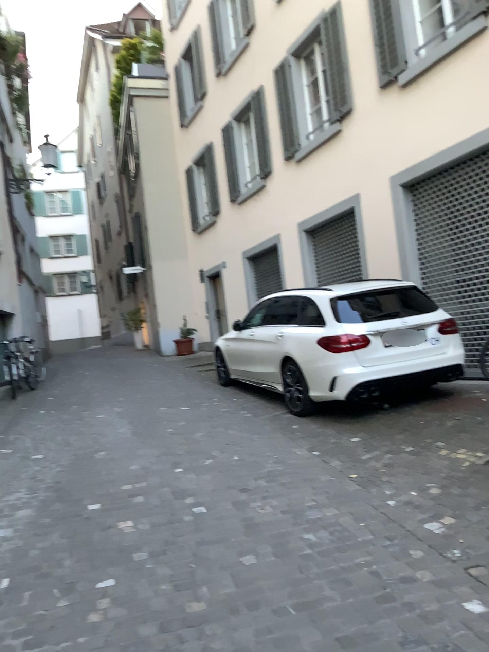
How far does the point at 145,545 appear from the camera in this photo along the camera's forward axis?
10.3ft

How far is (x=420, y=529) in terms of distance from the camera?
10.1 feet

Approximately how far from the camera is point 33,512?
12.4 ft

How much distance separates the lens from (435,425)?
477 cm

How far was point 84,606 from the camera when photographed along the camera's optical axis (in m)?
2.56

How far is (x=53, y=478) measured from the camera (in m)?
4.46

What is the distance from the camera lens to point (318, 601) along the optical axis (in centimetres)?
244

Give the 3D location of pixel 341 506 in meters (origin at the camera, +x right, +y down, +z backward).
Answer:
(0.63, 1.20, -3.48)

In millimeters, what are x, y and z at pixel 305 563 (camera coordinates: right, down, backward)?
(319, 1250, -2783)

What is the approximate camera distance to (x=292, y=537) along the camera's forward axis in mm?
3088

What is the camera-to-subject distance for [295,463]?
441 cm

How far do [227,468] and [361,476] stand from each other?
109 centimetres

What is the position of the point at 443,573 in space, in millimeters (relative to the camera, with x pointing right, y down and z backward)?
(957, 1218, -2602)

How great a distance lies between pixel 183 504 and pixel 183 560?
2.59 feet
